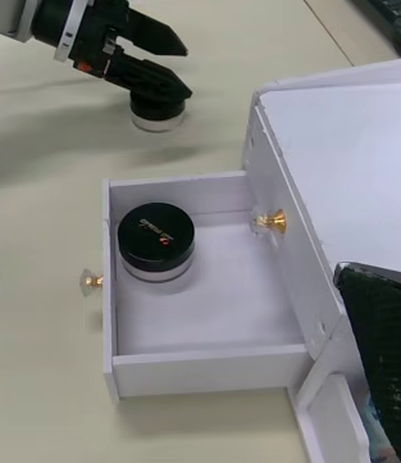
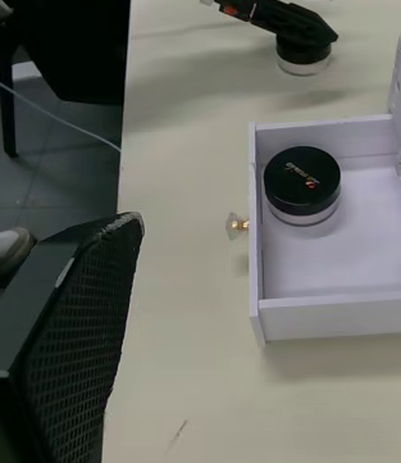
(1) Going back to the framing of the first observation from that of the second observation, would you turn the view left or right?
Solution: Right
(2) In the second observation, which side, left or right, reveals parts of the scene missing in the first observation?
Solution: Left
